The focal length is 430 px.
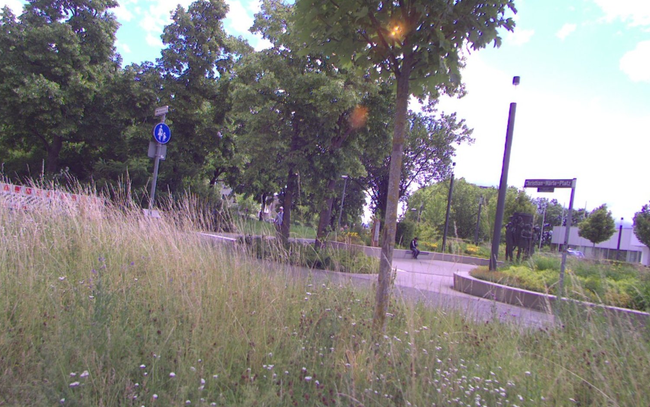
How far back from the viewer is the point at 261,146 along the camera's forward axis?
1270 centimetres

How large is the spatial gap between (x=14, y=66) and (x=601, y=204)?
4007 cm

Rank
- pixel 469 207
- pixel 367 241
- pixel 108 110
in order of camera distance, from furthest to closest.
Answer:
pixel 469 207 > pixel 367 241 > pixel 108 110

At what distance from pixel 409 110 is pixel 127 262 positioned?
11.6ft

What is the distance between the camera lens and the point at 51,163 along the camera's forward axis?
20133 mm

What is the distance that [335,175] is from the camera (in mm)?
14387

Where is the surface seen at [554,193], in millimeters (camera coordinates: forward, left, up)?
(10170, -5266, 209)

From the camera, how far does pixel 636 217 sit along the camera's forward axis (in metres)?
29.9

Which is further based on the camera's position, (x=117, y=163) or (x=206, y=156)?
(x=206, y=156)

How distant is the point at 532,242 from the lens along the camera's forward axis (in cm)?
2339

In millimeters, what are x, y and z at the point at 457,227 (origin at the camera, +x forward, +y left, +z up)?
(75144, -22833, -4046)

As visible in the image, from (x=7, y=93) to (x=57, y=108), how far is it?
2.30m

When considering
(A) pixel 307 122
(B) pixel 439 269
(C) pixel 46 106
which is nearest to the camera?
(A) pixel 307 122

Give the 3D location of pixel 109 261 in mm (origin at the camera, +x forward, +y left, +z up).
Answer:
(4927, 2577, -665)

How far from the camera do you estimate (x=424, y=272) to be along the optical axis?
1952 centimetres

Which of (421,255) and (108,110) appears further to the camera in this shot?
(421,255)

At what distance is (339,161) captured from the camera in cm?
1417

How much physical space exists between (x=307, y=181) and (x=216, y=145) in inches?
207

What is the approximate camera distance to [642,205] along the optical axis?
2984 cm

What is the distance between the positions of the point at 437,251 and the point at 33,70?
82.4 feet

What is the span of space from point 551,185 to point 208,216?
17.1 metres

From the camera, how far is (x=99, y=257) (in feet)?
15.9

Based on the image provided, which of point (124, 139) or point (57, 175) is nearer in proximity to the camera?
point (57, 175)
